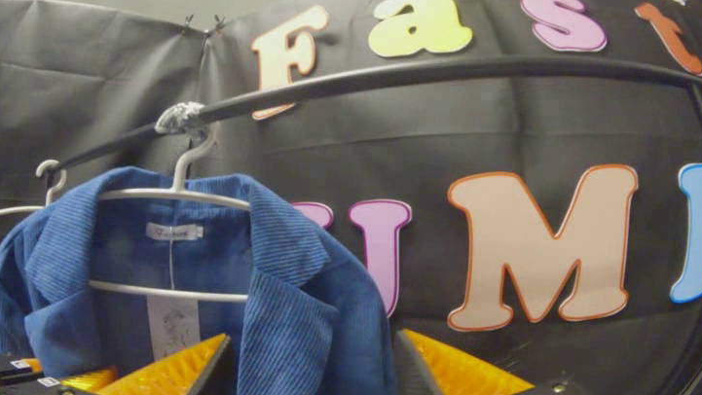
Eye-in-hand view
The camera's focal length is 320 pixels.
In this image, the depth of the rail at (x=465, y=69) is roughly 184 millimetres.
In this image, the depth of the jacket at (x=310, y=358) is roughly 205 millimetres.
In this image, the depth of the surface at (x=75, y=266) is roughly 154 millimetres.
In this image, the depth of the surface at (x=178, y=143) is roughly 775 millimetres.
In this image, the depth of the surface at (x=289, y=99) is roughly 225 millimetres.
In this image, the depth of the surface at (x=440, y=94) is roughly 571 millimetres.
